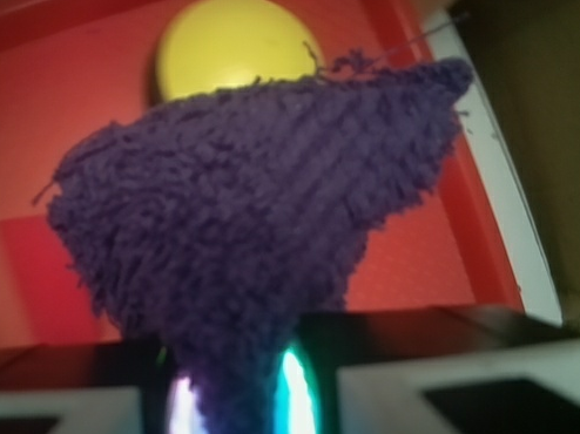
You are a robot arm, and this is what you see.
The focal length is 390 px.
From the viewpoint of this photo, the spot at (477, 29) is 24.7 centimeters away.
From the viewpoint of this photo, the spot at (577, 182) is 23.3 centimeters away.
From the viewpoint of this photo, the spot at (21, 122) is 16.4 centimeters away.
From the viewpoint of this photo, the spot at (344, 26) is 21.8 centimeters away.
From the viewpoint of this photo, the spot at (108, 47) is 17.8 centimeters away.
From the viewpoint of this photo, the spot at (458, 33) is 24.7 centimeters away.
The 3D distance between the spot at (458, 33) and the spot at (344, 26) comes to 8.0 centimeters.
